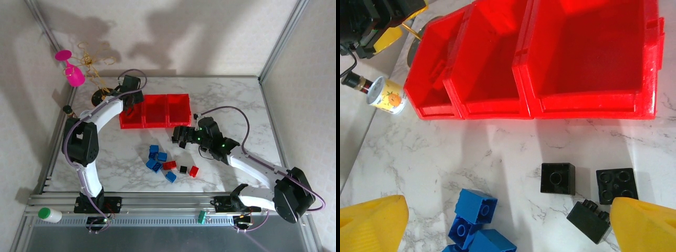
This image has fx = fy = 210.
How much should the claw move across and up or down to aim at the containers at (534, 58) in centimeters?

2.7 cm right, 4.6 cm up.

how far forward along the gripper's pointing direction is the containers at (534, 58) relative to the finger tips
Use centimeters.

Around 16.8 cm.

